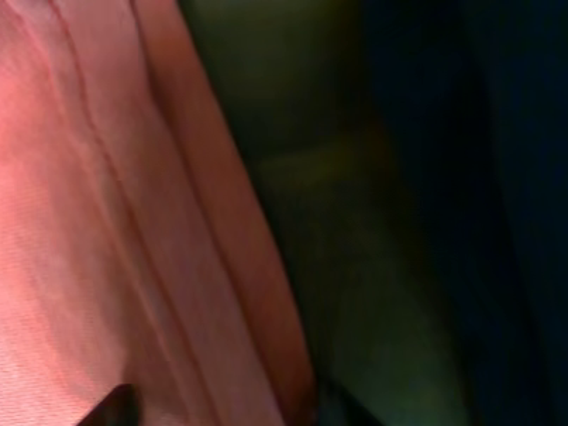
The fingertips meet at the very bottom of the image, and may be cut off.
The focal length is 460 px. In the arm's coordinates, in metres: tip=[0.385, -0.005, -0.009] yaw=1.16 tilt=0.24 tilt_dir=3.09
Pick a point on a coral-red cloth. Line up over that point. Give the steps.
Coral-red cloth: pixel (28, 263)
Going straight down, the gripper lands at: (223, 419)
Gap right in the picture ≈ -0.039 m
Gap up in the picture ≈ 0.033 m
Picture right, in the arm's axes = (cos(yaw), sin(yaw)) = (cos(1.16), sin(1.16)) = (0.399, 0.917)
Picture up, in the arm's axes = (-sin(yaw), cos(yaw)) = (-0.917, 0.399)
Move = gap right * picture right + gap up * picture up = -0.039 * (0.399, 0.917) + 0.033 * (-0.917, 0.399) = (-0.046, -0.023) m
Goal = tip + move = (0.385, -0.005) + (-0.046, -0.023) = (0.339, -0.028) m
Distance to move = sqrt((-0.046)^2 + (-0.023)^2) = 0.051 m
Lined up already (within 0.02 m)? 0.051 >= 0.02, so no
